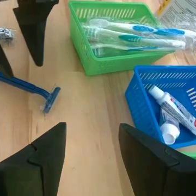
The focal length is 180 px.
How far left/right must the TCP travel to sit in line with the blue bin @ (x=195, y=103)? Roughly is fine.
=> Right by 188 millimetres.
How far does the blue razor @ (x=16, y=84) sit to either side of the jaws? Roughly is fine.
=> Left by 92 millimetres.
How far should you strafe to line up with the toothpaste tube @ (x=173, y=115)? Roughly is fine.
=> Right by 137 millimetres.
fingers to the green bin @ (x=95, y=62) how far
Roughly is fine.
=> 140 millimetres.
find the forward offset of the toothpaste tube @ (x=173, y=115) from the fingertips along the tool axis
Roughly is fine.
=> 154 millimetres.
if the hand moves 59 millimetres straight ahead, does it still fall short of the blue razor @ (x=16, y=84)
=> Yes.
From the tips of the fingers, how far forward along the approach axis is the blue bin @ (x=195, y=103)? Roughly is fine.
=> 184 millimetres.
